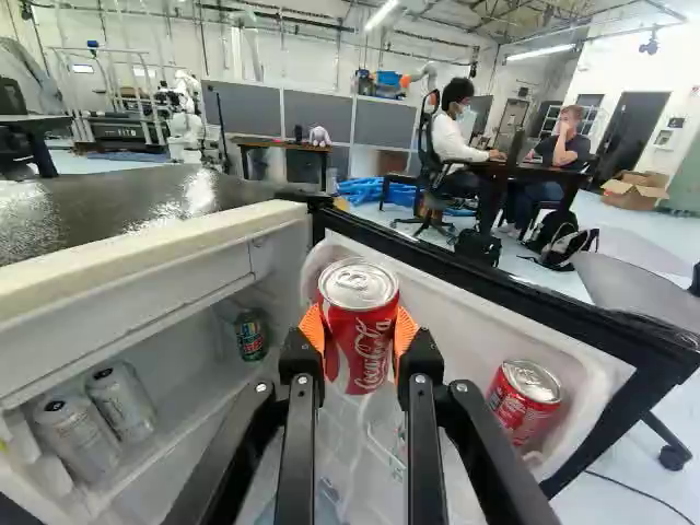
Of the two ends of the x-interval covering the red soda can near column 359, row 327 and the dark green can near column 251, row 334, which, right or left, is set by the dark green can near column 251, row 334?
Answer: left
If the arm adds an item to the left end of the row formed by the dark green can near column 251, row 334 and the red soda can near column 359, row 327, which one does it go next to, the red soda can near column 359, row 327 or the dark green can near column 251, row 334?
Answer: the dark green can
